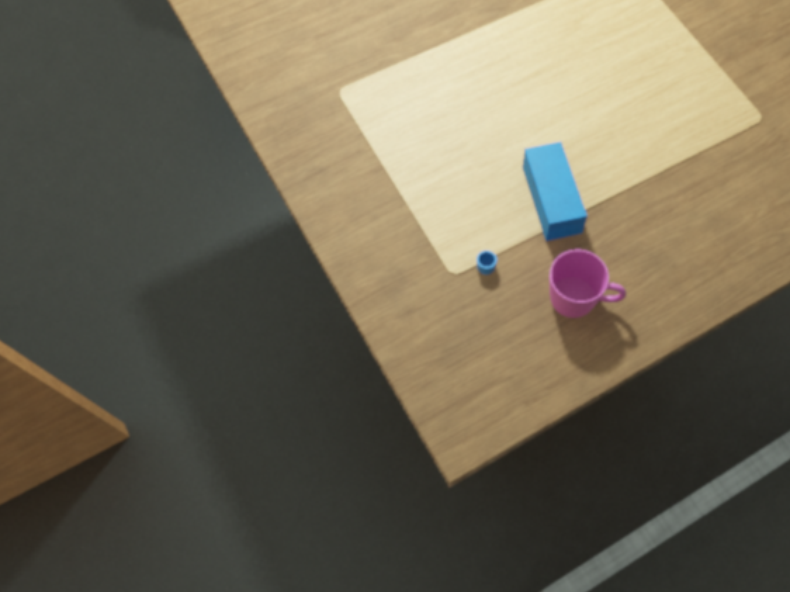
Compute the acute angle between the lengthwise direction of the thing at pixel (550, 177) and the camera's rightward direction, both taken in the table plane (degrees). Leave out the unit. 78
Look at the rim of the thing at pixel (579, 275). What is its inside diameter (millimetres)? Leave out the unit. 83
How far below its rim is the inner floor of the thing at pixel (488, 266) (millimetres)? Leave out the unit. 22
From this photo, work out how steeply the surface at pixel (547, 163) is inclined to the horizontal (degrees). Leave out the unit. 0
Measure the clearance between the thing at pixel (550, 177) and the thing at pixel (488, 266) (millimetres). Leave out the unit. 91
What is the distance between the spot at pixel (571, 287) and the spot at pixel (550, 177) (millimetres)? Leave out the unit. 180
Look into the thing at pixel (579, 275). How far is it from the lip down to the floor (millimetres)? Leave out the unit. 74
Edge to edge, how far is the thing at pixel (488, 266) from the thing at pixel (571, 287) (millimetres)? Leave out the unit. 90
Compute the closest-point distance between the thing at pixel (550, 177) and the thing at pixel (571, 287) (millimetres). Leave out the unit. 62
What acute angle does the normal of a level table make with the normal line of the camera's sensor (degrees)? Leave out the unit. 25
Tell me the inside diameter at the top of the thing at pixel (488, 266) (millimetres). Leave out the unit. 26
